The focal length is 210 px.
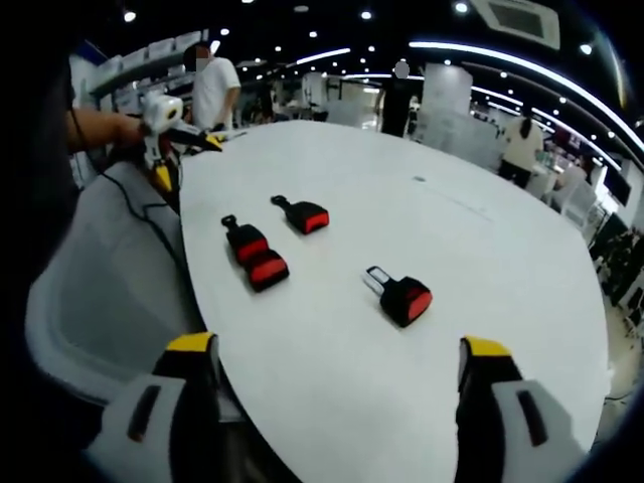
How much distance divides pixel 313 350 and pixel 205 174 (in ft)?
2.170

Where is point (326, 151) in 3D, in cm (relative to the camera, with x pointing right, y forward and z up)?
(-0.8, 76.5, 37.0)

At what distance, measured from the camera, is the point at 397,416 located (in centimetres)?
13.8

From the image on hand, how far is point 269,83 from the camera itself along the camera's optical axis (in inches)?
158.47

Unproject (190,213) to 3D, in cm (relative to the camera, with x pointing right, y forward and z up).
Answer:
(-30.3, 39.5, 7.3)

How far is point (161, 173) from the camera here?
10.92 inches

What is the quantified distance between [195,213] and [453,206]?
59.5cm

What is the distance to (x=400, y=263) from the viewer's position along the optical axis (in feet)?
0.964

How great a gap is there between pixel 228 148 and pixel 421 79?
476.7 cm

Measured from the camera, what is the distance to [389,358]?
0.186 metres

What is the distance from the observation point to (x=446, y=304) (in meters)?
0.236

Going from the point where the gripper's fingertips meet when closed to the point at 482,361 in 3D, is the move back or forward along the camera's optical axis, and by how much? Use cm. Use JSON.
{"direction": "back", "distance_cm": 5.9}

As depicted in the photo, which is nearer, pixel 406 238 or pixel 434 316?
pixel 434 316

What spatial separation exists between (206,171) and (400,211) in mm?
637

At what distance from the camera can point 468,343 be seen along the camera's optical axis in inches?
3.30

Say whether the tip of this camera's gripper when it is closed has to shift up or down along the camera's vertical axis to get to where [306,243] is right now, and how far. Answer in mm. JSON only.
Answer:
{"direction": "up", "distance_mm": 68}

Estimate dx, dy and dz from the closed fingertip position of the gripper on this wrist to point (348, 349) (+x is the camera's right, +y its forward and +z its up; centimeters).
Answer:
(1.6, 6.9, -4.1)

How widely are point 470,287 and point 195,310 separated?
0.378 meters

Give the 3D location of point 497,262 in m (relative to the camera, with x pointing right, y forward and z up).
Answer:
(0.307, 0.297, -0.027)

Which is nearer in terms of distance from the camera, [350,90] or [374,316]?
[374,316]

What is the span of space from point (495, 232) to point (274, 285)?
465mm

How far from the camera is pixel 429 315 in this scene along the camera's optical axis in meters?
0.224

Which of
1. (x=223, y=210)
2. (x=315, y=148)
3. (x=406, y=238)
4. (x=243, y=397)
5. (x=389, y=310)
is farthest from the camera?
(x=315, y=148)

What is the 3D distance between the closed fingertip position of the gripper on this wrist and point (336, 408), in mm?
82

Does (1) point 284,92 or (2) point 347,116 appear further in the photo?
(1) point 284,92

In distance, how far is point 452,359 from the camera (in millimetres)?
177

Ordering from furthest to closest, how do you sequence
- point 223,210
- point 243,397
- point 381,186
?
point 381,186 → point 223,210 → point 243,397
